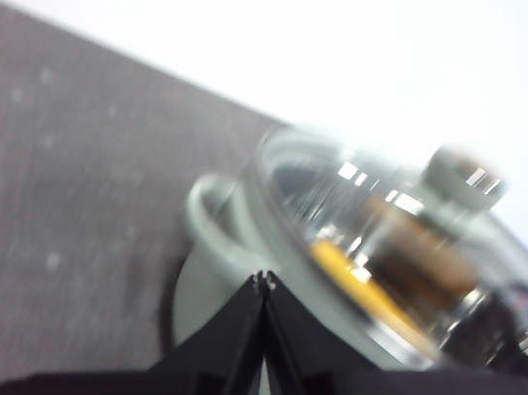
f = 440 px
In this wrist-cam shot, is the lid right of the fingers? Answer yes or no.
Yes
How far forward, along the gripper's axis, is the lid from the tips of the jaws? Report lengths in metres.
0.18
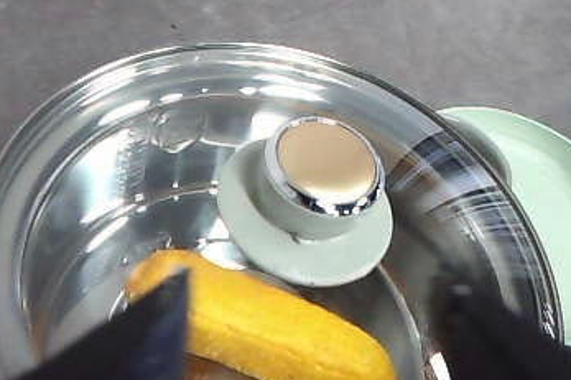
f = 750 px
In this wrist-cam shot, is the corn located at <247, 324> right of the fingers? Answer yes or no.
No
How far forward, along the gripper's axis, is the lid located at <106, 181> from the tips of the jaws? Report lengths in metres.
0.21
